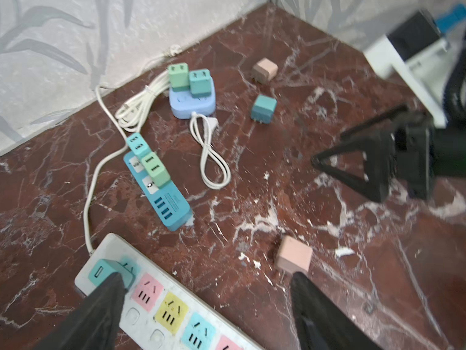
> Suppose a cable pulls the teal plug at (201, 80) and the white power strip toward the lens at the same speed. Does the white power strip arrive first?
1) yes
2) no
1) yes
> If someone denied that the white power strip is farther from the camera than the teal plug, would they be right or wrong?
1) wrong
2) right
2) right
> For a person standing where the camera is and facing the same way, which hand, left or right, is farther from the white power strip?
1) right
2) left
1) right
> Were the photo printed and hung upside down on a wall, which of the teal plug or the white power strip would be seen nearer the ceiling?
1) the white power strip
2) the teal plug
1) the white power strip
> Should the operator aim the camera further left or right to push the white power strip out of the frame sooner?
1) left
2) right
2) right
